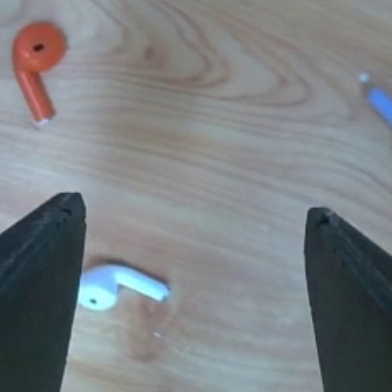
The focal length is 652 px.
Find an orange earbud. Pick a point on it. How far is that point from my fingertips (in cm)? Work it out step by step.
Where the fingertips would meet: pixel (189, 216), depth ~ 14.9 cm
Orange earbud: pixel (35, 70), depth ~ 21.2 cm
Forward = object depth - fingertip depth = 21.2 - 14.9 = 6.3 cm
Right of the fingertips ~ -5.1 cm
Down from the fingertips ~ -4.0 cm
Straight-line distance = sqrt(forward**2 + right**2 + down**2) = sqrt(6.3**2 + (-5.1)**2 + (-4.0)**2) = 9.0 cm
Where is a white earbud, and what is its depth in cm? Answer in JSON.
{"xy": [102, 286], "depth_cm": 22.3}
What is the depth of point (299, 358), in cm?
24.5
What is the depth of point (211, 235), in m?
0.233
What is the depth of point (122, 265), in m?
0.233
